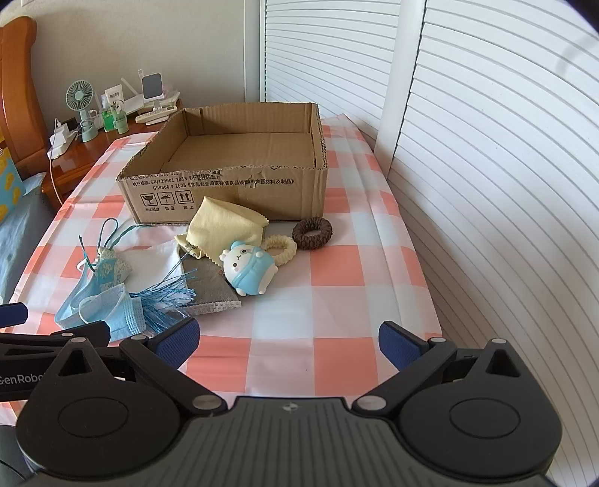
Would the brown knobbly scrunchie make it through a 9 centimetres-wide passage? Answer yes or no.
yes
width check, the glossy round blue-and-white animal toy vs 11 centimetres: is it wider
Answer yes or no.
no
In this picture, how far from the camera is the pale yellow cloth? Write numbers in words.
twenty-nine centimetres
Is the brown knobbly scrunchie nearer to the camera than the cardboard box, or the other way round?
the brown knobbly scrunchie
